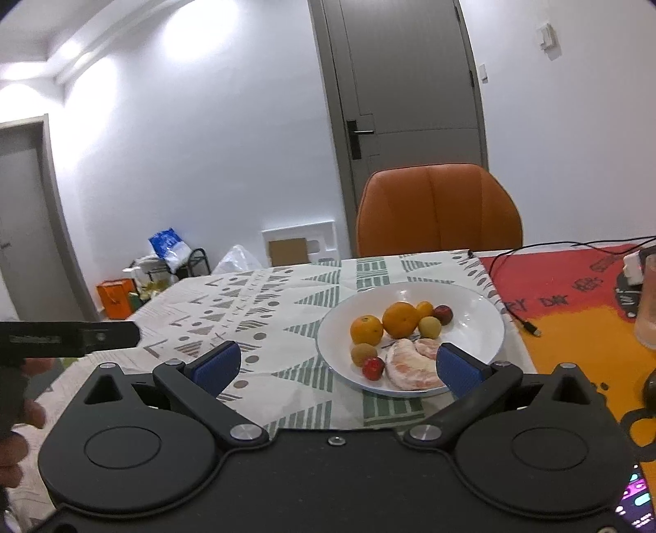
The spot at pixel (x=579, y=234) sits 82 cm from the camera.
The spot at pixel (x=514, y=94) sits 104 cm from the camera.
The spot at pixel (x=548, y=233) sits 104 cm from the camera.
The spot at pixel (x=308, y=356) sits 36 cm from the camera.
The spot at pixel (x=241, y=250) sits 182 cm from the camera.
